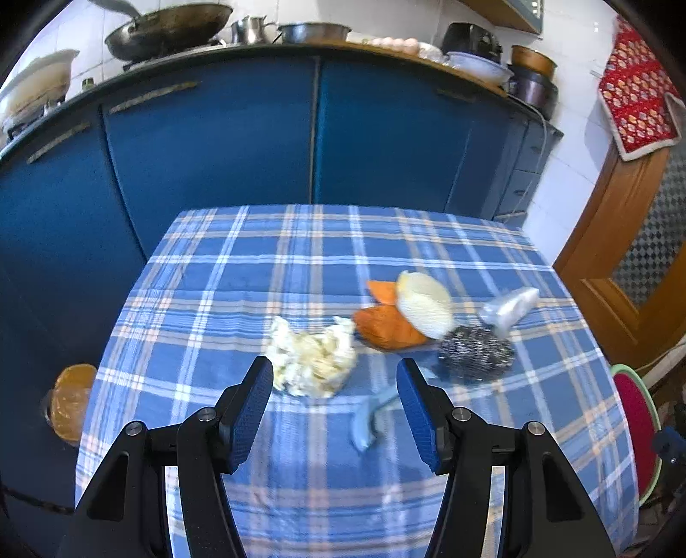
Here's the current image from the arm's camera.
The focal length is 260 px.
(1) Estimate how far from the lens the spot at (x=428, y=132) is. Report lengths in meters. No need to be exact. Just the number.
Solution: 0.54
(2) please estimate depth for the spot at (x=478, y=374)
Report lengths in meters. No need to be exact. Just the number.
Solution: 0.17
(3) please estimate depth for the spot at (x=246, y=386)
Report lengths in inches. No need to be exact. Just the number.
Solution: 4
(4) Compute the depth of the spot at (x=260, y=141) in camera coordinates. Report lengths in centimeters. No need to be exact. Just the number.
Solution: 40
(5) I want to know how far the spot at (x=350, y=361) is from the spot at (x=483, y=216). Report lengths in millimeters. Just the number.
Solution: 1043
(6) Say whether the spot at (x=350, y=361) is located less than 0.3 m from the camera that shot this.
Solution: yep
